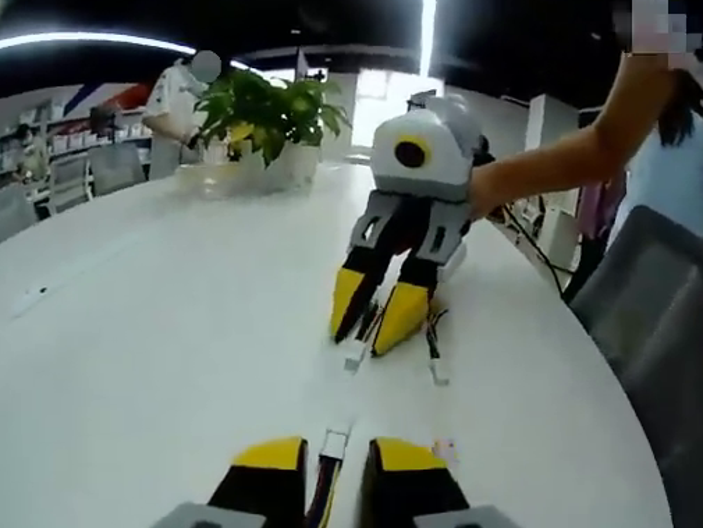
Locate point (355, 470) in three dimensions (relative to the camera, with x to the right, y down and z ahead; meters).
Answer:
(0.003, 0.089, 0.106)

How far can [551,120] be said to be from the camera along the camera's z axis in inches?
145.61

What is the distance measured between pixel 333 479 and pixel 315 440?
24 mm

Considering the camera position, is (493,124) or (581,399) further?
(493,124)

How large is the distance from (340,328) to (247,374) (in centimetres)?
6.7

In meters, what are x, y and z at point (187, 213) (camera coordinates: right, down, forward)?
(-0.296, -0.100, 0.473)

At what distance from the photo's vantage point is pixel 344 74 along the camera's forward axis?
4.996 m

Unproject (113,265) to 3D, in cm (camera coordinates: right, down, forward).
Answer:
(-27.9, -0.9, 26.4)

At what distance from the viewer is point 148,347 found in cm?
15.7

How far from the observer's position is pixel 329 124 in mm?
698

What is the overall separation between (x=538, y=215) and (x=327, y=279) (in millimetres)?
4383

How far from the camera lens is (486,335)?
0.710ft

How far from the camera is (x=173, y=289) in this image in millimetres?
230

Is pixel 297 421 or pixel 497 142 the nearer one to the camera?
pixel 297 421

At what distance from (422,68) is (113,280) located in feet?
18.788

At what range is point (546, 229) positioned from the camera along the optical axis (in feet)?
10.342

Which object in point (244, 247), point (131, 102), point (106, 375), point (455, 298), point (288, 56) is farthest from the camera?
point (288, 56)

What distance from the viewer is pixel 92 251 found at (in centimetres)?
29.8

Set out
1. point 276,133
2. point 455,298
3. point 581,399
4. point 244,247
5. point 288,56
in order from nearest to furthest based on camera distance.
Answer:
point 581,399 < point 455,298 < point 244,247 < point 276,133 < point 288,56

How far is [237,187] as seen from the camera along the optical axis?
2.096 feet

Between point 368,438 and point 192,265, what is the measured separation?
0.249 meters

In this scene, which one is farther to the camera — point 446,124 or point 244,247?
point 244,247

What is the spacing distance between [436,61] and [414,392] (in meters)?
5.643
